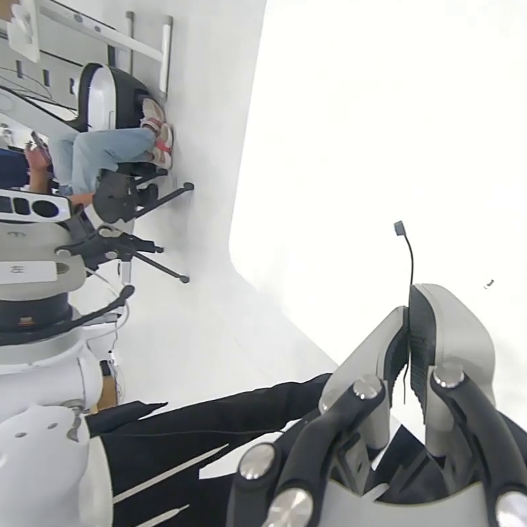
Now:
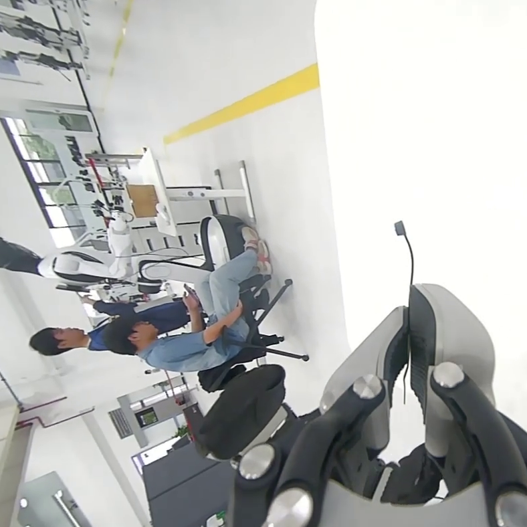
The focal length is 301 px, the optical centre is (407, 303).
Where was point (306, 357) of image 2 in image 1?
[186, 278]
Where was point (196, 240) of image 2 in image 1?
[71, 87]
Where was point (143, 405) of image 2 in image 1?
out of view
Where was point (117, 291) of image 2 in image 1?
out of view
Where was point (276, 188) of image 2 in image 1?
[205, 70]
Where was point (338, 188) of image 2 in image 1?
[265, 65]
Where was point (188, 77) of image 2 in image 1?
out of view
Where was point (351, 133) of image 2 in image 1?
[295, 5]
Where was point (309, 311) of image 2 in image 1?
[207, 228]
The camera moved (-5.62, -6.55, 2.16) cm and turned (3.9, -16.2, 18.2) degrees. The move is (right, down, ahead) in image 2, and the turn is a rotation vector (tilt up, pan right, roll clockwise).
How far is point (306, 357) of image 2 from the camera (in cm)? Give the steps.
In image 1: (186, 278)
Lens distortion: small
Corrected for the turn = (186, 278) rotated by (-3.9, 16.2, -18.2) degrees = (301, 349)
Shift in y = 349 - 357 = -8 px, too small to triangulate
Depth ≈ 250.8 cm
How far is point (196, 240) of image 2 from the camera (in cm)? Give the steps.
In image 1: (71, 87)
Lens distortion: small
Corrected for the turn = (71, 87) rotated by (-3.9, 16.2, -18.2) degrees = (193, 234)
Shift in y = 234 - 240 = -6 px, too small to triangulate
Depth ≈ 300.8 cm
